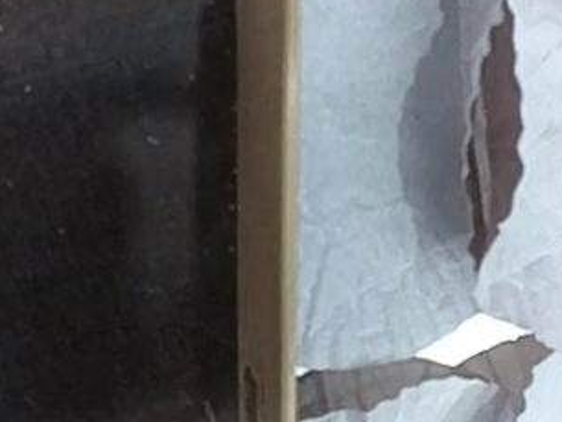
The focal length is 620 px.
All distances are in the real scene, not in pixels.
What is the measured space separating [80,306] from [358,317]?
57 millimetres

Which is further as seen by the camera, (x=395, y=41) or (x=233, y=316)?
(x=233, y=316)

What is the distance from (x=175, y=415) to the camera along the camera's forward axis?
0.130 metres

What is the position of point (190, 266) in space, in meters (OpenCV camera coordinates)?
(-0.019, 0.012, 0.128)

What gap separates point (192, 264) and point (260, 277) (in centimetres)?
3.5

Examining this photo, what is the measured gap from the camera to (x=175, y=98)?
12.4cm

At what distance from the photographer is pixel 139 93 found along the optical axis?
0.402 feet

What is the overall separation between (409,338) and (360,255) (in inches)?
0.84

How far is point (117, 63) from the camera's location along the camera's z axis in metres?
0.121

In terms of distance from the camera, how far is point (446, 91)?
11.2 centimetres

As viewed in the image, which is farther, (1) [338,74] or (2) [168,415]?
(2) [168,415]

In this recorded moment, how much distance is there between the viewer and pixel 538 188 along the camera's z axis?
0.120m

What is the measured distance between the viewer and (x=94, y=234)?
0.123 m

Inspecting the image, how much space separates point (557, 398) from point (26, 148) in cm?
13.0

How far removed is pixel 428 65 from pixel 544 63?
0.090 ft

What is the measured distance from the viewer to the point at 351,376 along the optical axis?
0.402 ft

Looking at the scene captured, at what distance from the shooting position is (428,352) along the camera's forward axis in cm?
12.4

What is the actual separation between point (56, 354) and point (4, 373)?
13mm

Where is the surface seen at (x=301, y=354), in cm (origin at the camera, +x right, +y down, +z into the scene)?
(0.4, 2.8, 12.0)

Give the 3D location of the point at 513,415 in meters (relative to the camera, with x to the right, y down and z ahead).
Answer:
(0.052, 0.046, 0.128)
